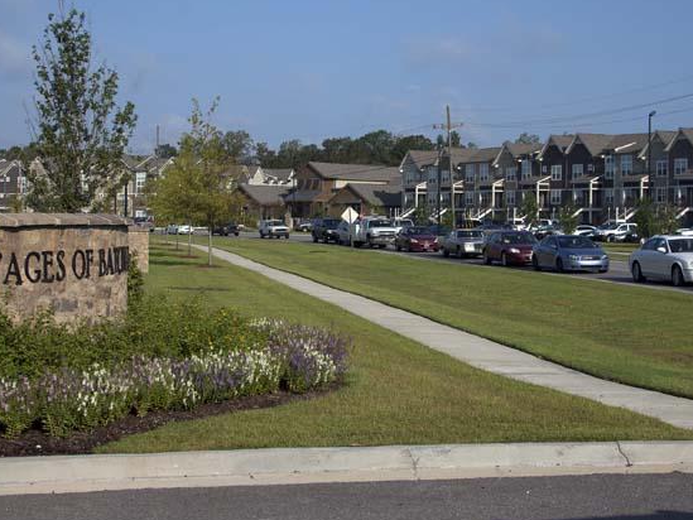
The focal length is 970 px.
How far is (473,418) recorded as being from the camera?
869 cm

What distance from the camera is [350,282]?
2870 centimetres

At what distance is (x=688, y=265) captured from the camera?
2766 centimetres

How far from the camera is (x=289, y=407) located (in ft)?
29.5

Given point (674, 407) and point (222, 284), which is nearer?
point (674, 407)

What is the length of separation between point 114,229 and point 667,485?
6.92 meters

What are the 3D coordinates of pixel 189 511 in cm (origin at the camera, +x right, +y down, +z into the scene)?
(-103, 166, 636)

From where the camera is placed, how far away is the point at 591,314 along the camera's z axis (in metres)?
20.4

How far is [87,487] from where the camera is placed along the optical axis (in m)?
6.86

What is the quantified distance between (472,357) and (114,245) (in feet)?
16.1

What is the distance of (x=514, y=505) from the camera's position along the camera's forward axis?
21.6 ft

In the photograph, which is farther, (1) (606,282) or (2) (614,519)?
(1) (606,282)

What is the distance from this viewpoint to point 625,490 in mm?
7017

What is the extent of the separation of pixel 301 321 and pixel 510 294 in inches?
420

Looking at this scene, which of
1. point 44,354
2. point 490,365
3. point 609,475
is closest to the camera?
point 609,475

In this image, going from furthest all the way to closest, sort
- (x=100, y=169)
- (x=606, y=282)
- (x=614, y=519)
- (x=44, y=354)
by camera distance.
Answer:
(x=606, y=282), (x=100, y=169), (x=44, y=354), (x=614, y=519)

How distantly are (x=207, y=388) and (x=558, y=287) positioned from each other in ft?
64.1

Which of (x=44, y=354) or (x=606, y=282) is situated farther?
(x=606, y=282)

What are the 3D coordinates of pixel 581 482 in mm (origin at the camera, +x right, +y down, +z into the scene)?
(1737, 1649, 7207)

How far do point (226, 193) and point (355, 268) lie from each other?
21.5ft

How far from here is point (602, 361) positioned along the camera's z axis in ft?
42.1

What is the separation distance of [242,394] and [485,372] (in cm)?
336

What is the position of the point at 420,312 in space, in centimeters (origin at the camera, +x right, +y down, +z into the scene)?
(144, 101, 1877)
